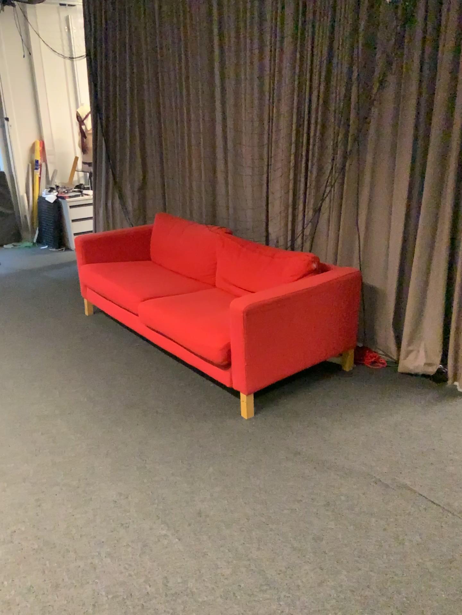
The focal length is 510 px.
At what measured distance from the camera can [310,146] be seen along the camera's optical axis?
10.6 feet

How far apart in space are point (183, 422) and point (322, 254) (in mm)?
1429

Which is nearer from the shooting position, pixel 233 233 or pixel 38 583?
pixel 38 583

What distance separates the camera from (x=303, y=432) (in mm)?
2533

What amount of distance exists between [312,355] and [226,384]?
0.52m

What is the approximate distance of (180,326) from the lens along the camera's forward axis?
2889 mm

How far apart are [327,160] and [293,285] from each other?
97 centimetres

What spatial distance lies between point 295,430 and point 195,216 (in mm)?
2430

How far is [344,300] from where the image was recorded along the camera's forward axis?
2926 millimetres

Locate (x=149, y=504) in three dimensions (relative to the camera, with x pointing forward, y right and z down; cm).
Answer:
(208, -33, 83)

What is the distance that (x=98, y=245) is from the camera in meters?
4.01

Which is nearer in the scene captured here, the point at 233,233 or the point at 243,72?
the point at 243,72

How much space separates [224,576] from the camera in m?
1.74

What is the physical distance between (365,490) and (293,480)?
30cm

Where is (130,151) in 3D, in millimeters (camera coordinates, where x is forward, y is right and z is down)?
(4871, -951, -1423)

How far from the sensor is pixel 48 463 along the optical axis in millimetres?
2340

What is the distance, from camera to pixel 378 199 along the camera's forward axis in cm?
301

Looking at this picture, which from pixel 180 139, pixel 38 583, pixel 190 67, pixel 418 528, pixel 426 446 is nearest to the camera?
pixel 38 583

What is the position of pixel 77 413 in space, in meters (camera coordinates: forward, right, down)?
(2.74, -0.82, 0.60)

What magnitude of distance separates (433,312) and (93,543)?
2.11m

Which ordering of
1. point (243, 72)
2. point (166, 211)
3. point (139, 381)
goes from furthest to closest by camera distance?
point (166, 211) → point (243, 72) → point (139, 381)

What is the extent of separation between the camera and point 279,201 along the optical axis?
3.52 m

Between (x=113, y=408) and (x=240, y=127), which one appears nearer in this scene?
(x=113, y=408)
